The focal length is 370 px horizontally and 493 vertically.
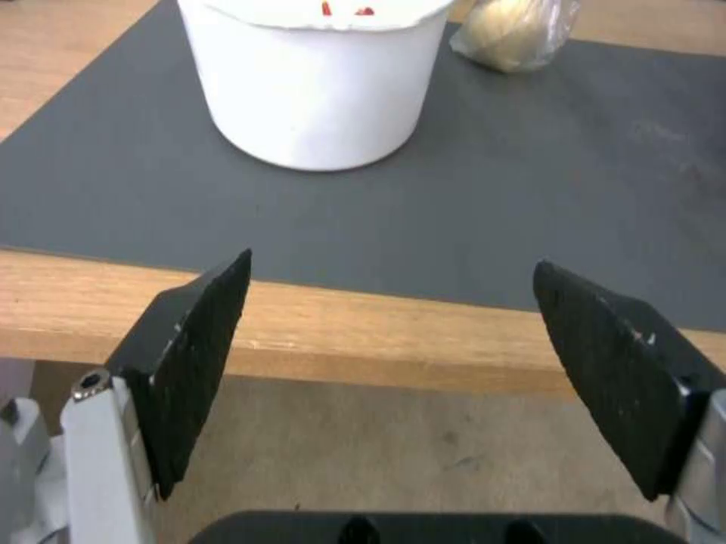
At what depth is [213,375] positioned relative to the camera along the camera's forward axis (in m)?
0.101

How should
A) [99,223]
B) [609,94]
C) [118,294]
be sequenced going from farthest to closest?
[609,94] > [99,223] > [118,294]

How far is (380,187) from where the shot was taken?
280 mm

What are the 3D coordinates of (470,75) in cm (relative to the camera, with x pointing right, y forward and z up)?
(12.1, 40.5, 16.7)

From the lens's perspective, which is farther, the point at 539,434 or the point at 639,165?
the point at 539,434

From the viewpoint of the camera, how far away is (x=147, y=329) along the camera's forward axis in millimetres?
85

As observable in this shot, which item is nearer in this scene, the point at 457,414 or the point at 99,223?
the point at 99,223

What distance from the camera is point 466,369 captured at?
8.09 inches

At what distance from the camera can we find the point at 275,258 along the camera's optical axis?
0.232 metres

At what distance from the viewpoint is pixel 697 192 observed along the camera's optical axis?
1.042 ft

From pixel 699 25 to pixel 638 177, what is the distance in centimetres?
49.0

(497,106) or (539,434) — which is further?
(539,434)

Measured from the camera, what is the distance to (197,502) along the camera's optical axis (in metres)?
0.826

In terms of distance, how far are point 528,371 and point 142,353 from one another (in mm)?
193

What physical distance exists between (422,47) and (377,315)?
14.4 centimetres

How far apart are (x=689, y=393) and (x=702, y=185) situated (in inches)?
14.01

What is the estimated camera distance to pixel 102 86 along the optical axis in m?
0.325

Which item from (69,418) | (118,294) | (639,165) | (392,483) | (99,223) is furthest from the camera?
(392,483)

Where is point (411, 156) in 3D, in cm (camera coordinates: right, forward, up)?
(4.2, 30.8, 7.6)

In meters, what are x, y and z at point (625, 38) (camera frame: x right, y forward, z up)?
(0.387, 0.529, 0.262)

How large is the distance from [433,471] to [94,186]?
33.73 inches

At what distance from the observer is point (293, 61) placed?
8.78 inches
